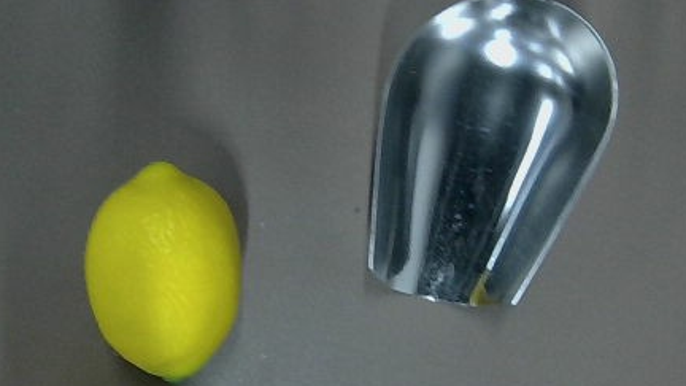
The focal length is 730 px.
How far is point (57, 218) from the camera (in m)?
0.346
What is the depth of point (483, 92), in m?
0.314
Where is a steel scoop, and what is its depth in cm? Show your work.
Position in the image: (493, 170)
Opposite edges: (456, 4), (616, 91)
Apparent span = sqrt((616 - 456)**2 + (91 - 4)**2) = 182 px
Actual span ~ 7.7 cm
Depth = focal length * actual span / apparent span = 730 * 7.7 / 182 = 30.9 cm
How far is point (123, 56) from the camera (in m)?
0.342
